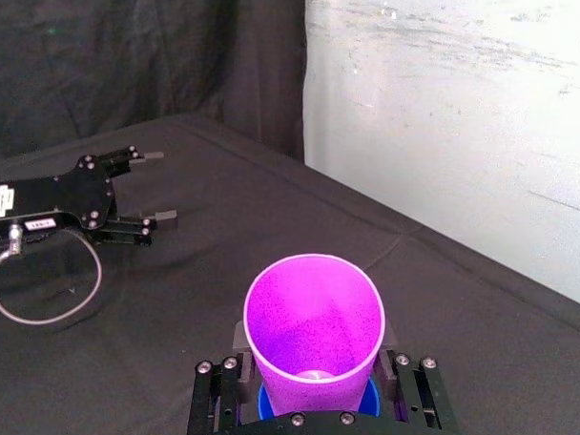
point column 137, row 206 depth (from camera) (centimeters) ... 51.3
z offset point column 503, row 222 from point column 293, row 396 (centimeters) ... 50.5
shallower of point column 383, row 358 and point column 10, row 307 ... point column 383, row 358
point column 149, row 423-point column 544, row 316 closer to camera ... point column 149, row 423
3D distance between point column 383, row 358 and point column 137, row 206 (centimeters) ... 43.9
